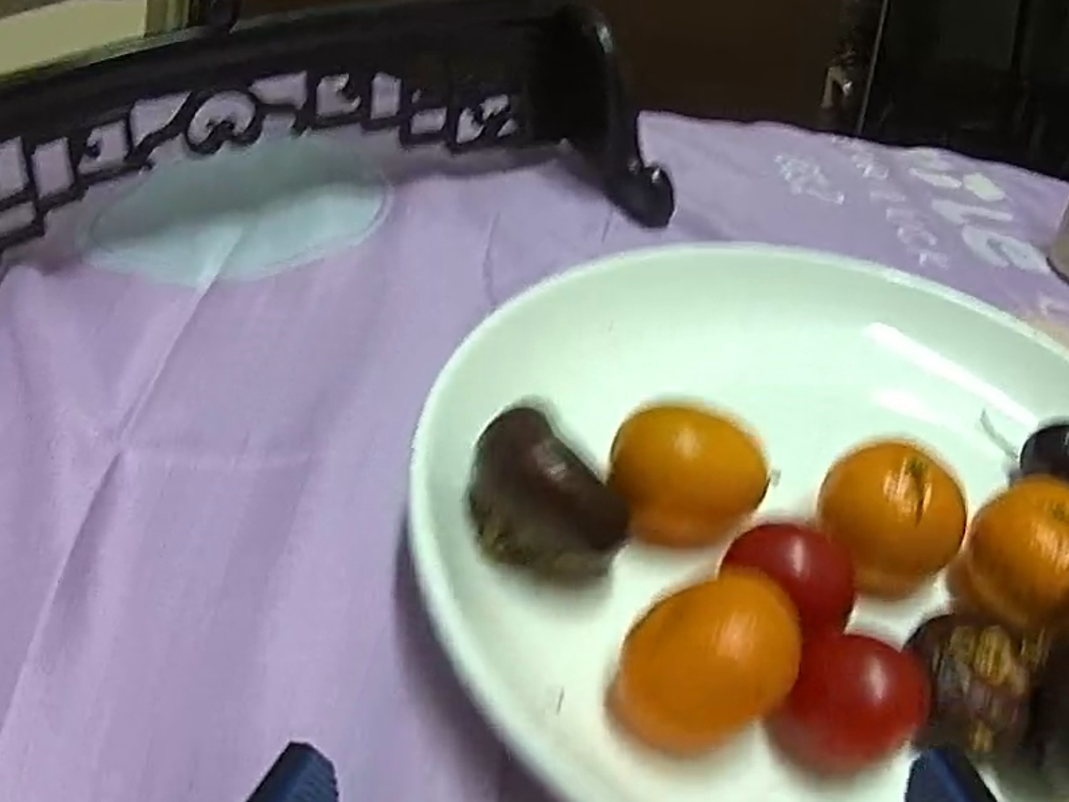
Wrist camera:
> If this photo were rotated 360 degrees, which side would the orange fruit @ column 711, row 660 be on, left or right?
Right.
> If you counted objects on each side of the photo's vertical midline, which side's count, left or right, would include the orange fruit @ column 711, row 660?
Right.
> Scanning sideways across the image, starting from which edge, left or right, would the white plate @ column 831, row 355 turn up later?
Left.
